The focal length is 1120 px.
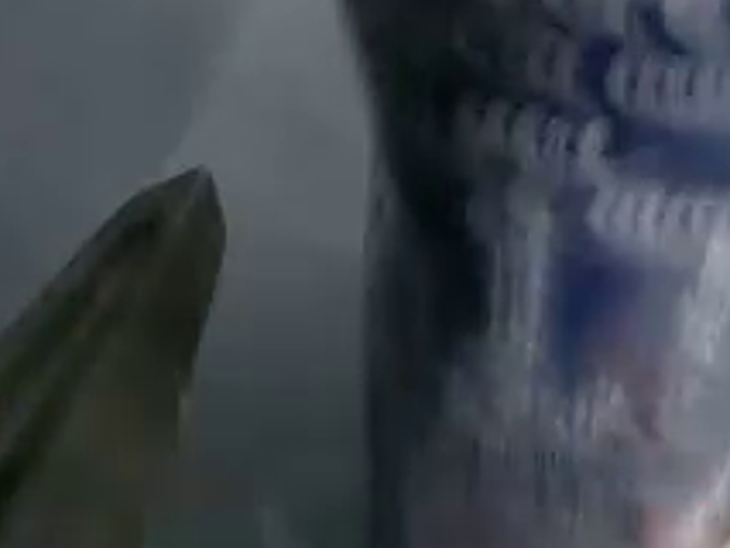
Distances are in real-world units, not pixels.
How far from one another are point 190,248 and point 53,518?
3.7 cm

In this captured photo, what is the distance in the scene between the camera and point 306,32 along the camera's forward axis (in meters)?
0.301

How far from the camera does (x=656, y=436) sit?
0.119 meters

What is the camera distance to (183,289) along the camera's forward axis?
0.119 m

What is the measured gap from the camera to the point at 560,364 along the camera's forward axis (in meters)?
0.111

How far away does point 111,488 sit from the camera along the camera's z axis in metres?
0.101

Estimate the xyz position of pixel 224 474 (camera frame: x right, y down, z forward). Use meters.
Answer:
(-0.027, 0.040, 0.234)

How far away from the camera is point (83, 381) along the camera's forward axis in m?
0.097

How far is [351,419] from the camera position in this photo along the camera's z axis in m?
0.238

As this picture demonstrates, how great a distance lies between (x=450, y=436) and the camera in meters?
0.129

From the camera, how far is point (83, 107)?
291 millimetres

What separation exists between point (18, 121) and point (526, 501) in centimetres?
19.7

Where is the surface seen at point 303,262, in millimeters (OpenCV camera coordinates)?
(-13, -3, 260)

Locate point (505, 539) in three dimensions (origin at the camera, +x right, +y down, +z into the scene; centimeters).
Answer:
(1.8, 3.3, 14.1)
